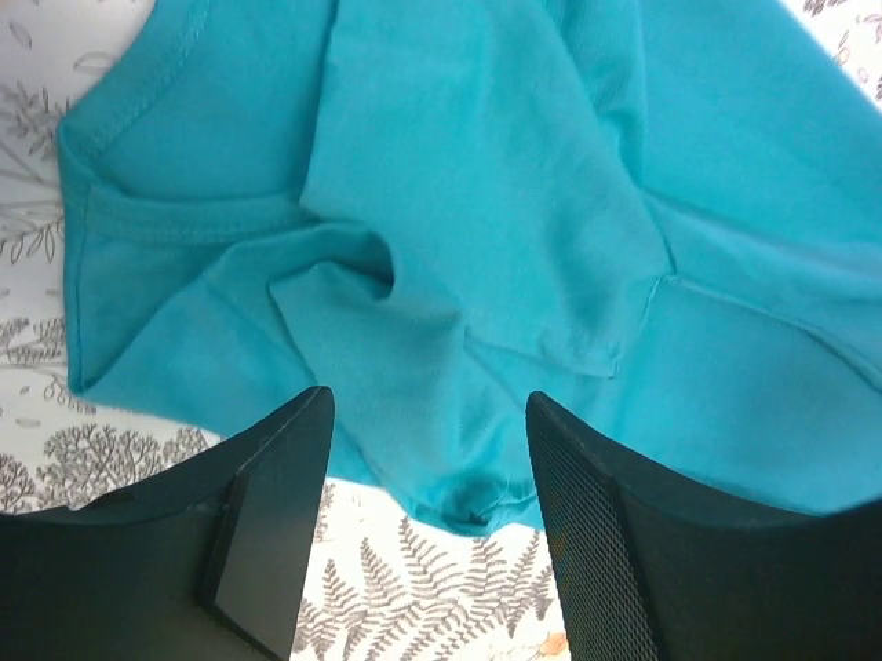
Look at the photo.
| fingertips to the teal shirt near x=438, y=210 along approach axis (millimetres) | 69 |
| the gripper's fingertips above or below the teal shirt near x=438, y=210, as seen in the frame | below |
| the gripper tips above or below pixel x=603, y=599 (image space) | above |
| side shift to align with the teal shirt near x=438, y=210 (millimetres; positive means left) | -4 |
